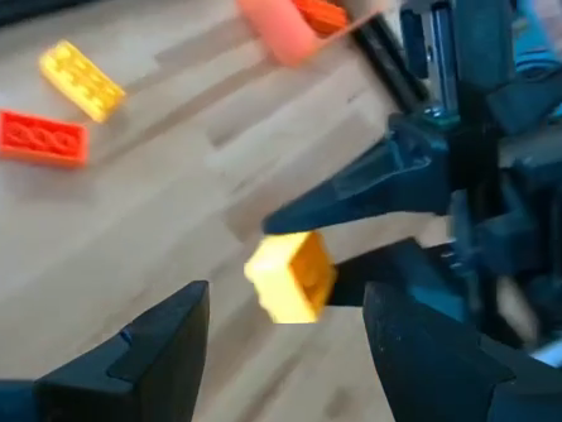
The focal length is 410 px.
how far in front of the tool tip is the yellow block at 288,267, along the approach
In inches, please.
2.0in ahead.
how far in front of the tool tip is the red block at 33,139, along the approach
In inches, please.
8.9in ahead.
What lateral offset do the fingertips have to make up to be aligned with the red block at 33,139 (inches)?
Approximately 7.3in to the left.
